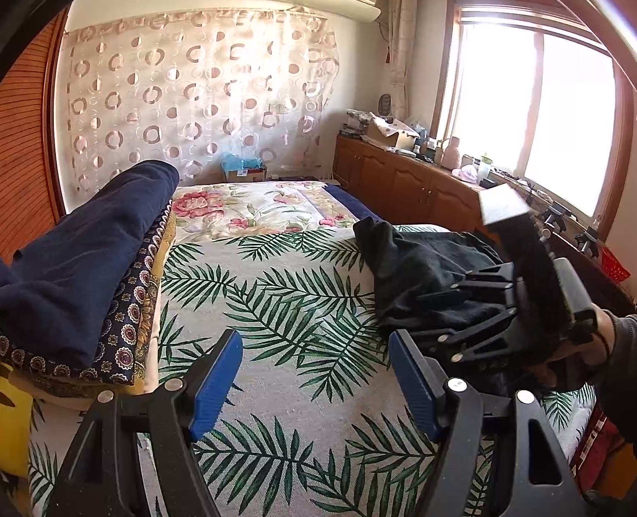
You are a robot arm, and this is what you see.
(1) Hey, which is nearer the camera, the spot at pixel (213, 282) or the spot at pixel (179, 187)? Reply in plain English.
Solution: Of the spot at pixel (213, 282) and the spot at pixel (179, 187), the one in front from the camera's view is the spot at pixel (213, 282).
(2) Need depth of the spot at pixel (438, 204) from the camera. Reply in plain English.
Solution: The image puts the spot at pixel (438, 204) at a depth of 134 cm.
(3) Estimate how far from the lens the spot at pixel (329, 95) is. Reply in plain English.
Solution: The distance from the camera to the spot at pixel (329, 95) is 181 cm.
(4) what is distance of the spot at pixel (162, 108) to the camera
Reply in plain English.
Solution: In this image, the depth of the spot at pixel (162, 108) is roughly 132 cm.
(5) What distance separates the spot at pixel (292, 487) from the camera? Reply in plain English.
Solution: By my estimate, the spot at pixel (292, 487) is 11 cm from the camera.
(6) How far off is the spot at pixel (329, 95) from the spot at pixel (179, 187)? Reply in plain English.
Solution: The Euclidean distance from the spot at pixel (179, 187) to the spot at pixel (329, 95) measures 142 cm.
